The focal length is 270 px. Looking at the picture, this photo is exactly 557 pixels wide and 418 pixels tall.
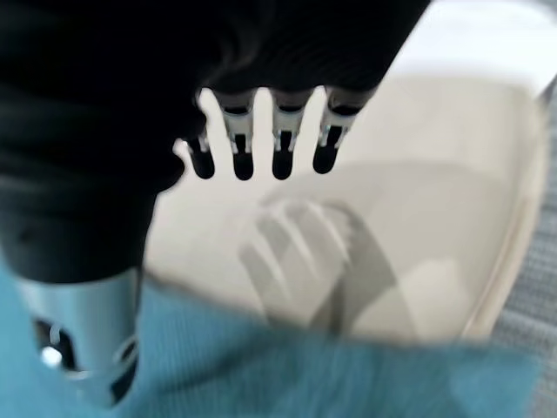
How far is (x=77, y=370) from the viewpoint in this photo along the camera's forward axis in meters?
0.07

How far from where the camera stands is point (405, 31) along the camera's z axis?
6.8cm

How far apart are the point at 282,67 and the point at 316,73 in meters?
0.01

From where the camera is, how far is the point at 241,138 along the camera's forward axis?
145mm

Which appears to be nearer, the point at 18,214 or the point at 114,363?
the point at 18,214

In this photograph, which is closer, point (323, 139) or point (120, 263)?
point (120, 263)

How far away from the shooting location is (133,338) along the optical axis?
0.09m

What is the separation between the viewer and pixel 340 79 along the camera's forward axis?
0.08 m

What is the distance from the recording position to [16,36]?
40mm

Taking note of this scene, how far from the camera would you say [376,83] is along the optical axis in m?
0.09

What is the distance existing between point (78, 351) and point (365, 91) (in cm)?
11.0

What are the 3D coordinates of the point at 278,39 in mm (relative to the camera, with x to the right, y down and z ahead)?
(3, -43, 64)

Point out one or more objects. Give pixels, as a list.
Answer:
- sofa [419, 218]
- cushion [305, 374]

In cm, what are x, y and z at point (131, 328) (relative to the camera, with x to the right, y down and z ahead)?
(-3.9, 3.1, 8.0)

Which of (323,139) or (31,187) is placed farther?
(323,139)

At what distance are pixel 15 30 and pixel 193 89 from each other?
2.8cm

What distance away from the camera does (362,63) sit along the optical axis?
75 millimetres

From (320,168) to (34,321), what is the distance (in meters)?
0.14
